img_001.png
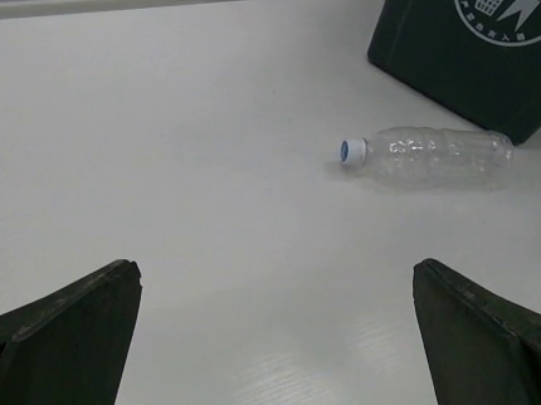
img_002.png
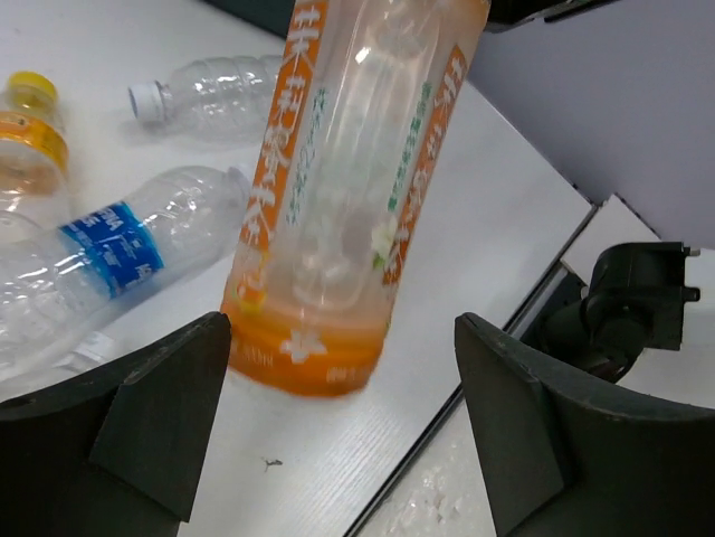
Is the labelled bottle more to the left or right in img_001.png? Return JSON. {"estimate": "right"}
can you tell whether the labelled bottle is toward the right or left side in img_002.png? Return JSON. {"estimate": "left"}
